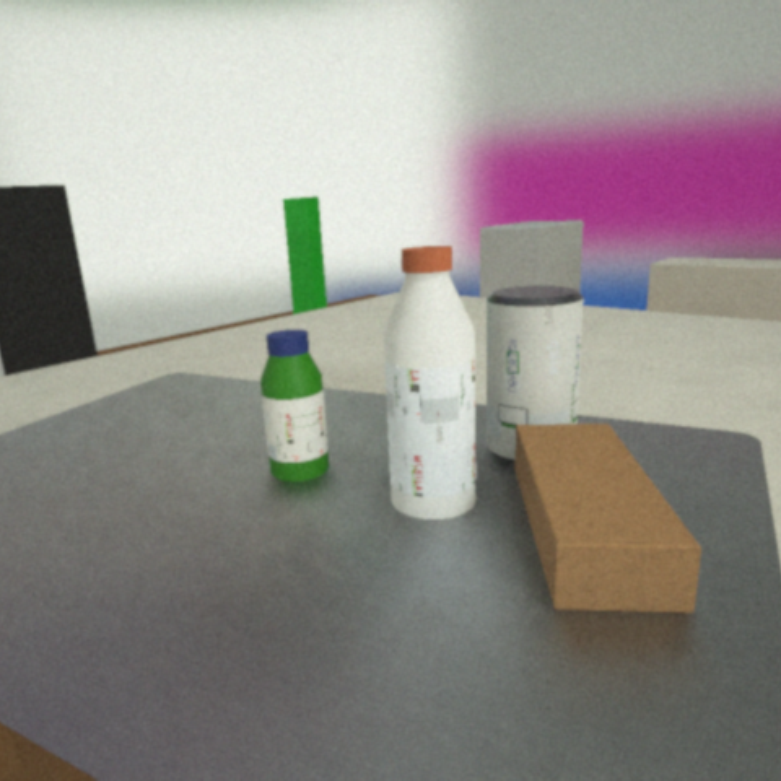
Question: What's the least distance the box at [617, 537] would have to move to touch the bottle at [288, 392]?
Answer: 13.7 centimetres

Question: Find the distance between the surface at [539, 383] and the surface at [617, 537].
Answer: 15.8 centimetres

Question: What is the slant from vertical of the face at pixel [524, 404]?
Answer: 0 degrees

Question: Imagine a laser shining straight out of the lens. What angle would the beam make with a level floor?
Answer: 17 degrees

